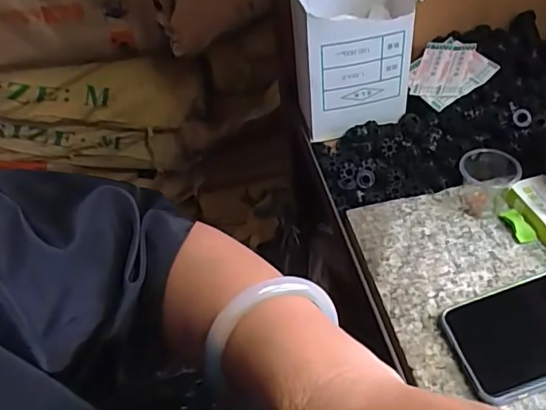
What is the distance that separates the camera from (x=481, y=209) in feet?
1.54

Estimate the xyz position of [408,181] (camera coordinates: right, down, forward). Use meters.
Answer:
(0.138, -0.024, 0.517)

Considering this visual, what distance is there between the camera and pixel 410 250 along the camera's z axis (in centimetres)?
44.8

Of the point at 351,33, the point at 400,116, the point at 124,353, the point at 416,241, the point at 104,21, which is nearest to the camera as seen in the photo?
the point at 124,353

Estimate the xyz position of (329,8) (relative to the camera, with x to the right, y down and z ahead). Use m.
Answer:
(0.064, -0.218, 0.565)

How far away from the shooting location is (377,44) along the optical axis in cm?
52.8

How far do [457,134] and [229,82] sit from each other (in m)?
0.66

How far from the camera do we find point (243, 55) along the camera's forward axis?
106.5 cm

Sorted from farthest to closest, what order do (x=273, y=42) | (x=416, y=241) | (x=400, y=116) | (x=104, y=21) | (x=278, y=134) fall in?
(x=278, y=134) → (x=273, y=42) → (x=104, y=21) → (x=400, y=116) → (x=416, y=241)

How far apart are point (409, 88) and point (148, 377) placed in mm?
434

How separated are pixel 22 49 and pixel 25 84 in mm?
104

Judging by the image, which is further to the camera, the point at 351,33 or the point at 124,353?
the point at 351,33

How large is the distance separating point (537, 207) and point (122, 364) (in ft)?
1.18

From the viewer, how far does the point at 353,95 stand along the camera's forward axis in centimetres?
57.0

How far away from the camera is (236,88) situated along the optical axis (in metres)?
1.12

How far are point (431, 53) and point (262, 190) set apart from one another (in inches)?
30.43

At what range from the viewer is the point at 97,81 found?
1051 millimetres

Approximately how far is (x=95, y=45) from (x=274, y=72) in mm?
365

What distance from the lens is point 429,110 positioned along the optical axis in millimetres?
579

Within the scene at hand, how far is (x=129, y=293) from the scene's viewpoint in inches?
10.95

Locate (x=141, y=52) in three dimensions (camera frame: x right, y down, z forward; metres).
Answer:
(-0.255, -0.298, 1.010)

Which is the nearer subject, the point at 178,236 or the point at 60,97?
the point at 178,236

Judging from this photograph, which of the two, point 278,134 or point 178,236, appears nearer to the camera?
point 178,236
